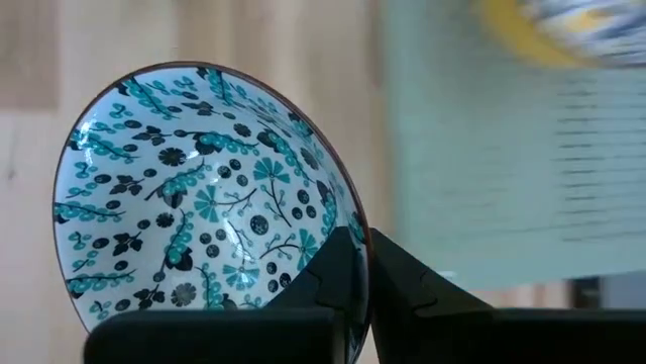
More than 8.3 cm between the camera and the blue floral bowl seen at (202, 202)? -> Yes.
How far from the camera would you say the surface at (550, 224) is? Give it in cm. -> 34.8 cm.
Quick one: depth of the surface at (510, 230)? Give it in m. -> 0.339 m.
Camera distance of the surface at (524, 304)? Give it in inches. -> 13.4 in.
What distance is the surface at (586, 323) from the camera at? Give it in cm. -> 3.6 cm.
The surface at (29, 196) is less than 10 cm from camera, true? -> No.
